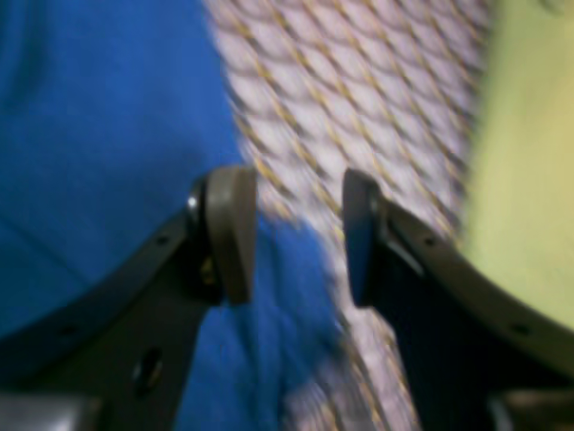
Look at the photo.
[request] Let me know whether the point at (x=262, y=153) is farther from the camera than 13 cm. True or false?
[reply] true
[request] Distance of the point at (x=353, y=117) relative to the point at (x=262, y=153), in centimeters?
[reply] 7.1
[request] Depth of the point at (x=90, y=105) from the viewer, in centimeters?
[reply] 17.2
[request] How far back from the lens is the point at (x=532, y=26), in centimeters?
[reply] 28.3
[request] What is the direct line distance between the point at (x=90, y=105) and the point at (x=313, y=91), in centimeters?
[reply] 12.9
